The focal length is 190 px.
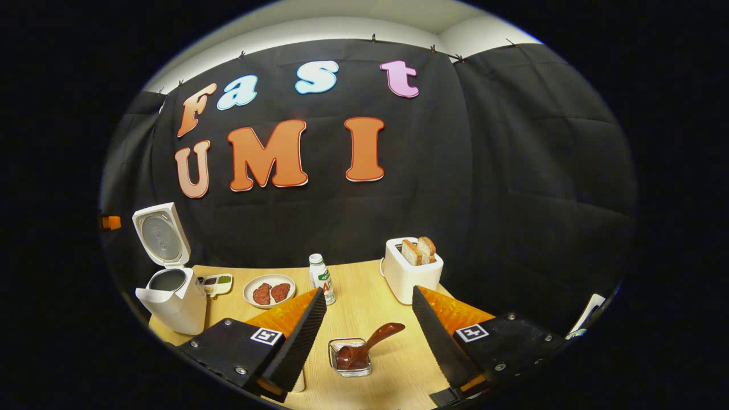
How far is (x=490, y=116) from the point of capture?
59.9 centimetres

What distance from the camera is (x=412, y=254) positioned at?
463mm

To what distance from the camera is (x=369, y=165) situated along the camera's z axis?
74.5 cm

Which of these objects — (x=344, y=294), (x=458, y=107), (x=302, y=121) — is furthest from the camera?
(x=458, y=107)

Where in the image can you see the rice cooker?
[171,296]

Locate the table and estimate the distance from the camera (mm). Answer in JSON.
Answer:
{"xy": [364, 296], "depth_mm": 526}

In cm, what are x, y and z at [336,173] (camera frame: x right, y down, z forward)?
(-12.0, -16.2, 72.8)

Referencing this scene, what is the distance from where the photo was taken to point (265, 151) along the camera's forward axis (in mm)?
643

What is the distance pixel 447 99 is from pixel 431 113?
0.559ft

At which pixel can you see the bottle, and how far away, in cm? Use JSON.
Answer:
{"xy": [322, 279], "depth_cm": 45.6}

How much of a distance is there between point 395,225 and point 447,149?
494 millimetres

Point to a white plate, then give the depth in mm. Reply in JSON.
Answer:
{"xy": [269, 291], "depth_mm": 517}

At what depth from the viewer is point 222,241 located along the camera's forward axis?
684 mm

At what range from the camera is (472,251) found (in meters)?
0.808

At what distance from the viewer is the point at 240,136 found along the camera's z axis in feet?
1.940

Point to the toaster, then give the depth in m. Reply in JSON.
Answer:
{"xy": [411, 274], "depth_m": 0.418}

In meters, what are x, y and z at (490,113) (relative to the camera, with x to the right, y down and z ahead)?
(0.579, -0.505, 0.593)

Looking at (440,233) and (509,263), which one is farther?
(440,233)

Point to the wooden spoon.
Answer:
(370, 341)

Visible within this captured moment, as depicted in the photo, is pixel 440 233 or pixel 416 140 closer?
pixel 416 140

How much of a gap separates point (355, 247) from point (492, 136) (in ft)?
2.870

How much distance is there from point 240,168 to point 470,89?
121.7 centimetres

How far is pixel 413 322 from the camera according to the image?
0.388 meters
